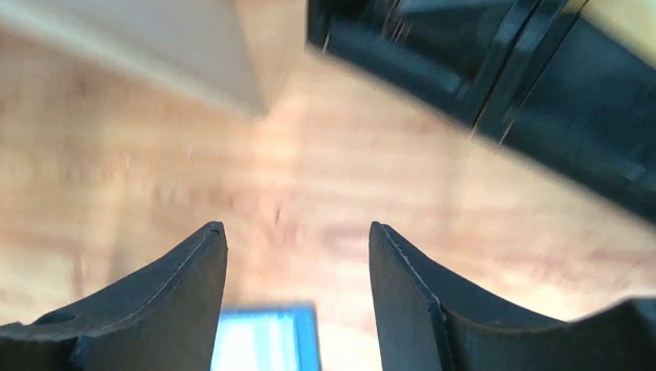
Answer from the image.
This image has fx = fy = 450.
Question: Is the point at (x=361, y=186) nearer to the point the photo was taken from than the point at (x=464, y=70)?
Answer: nope

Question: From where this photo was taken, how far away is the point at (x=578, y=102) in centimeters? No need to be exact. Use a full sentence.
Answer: From where the picture was taken, the point at (x=578, y=102) is about 26 centimetres away.

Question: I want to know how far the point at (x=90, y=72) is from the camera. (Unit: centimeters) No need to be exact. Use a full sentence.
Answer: The z-distance from the camera to the point at (x=90, y=72) is 40 centimetres.

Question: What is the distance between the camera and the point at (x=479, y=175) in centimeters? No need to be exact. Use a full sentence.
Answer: The z-distance from the camera to the point at (x=479, y=175) is 28 centimetres.

